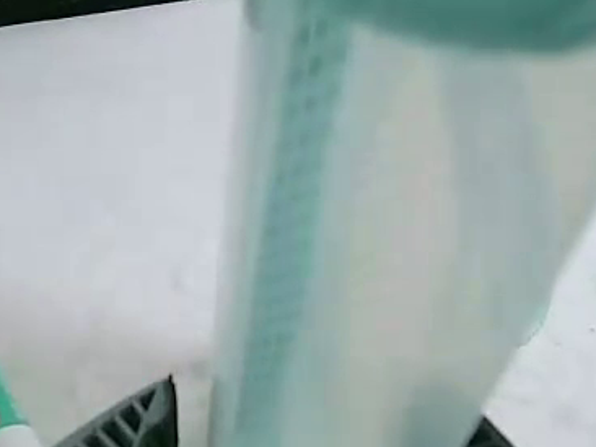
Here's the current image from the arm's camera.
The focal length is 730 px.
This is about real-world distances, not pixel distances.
So how far is point (15, 288) from point (17, 405)? No need to be exact. 6 centimeters
Estimate how far from the lens point (30, 59) is. No need to be exact. 41 centimeters
Can you tell how far point (179, 179) is from the camera? No need to be exact. 34 centimeters
Tell me the distance between the camera and point (15, 288). No need to be exact. 29 centimeters
